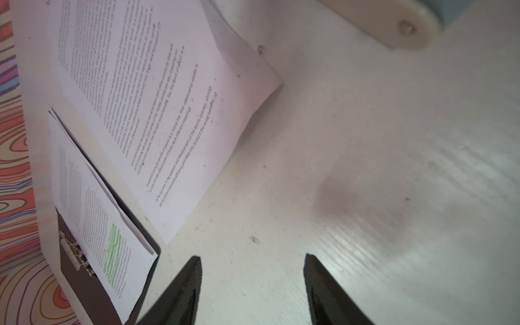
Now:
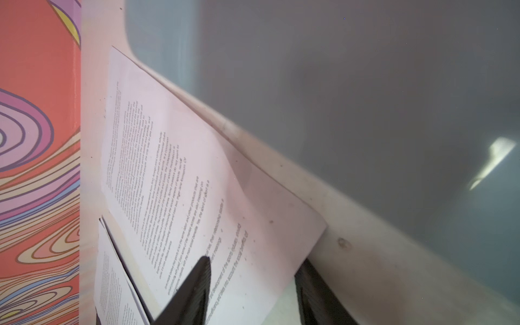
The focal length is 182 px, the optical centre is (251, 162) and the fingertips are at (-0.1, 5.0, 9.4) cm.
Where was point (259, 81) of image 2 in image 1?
out of view
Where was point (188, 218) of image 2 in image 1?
[158, 93]
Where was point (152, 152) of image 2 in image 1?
[118, 18]
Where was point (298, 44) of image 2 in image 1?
out of view
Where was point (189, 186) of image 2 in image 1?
[161, 56]
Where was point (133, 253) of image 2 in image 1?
[95, 137]
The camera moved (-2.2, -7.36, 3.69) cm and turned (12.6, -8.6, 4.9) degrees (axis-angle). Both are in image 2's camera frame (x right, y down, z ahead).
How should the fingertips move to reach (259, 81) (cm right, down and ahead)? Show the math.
Match in image 1: out of view, so can't triangulate
Depth by eye ≈ 9.9 cm
Right of the camera ≈ 0.4 cm
Down from the camera ≈ -4.1 cm
Offset = (right, down, depth) - fingertips = (0.4, -4.1, 9.9) - (-0.1, 5.0, 9.4) = (0.5, -9.1, 0.5) cm
Would closing now pinch that exact spot? no
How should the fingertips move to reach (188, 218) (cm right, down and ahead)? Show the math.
Match in image 1: (158, 93)
Lens distortion: small, but non-square pixels can throw off triangulation
Depth by eye ≈ 15.7 cm
Right of the camera ≈ -5.4 cm
Down from the camera ≈ 4.6 cm
Offset = (right, down, depth) - fingertips = (-5.4, 4.6, 15.7) - (-0.1, 5.0, 9.4) = (-5.3, -0.4, 6.3) cm
Would closing now pinch that exact spot? no
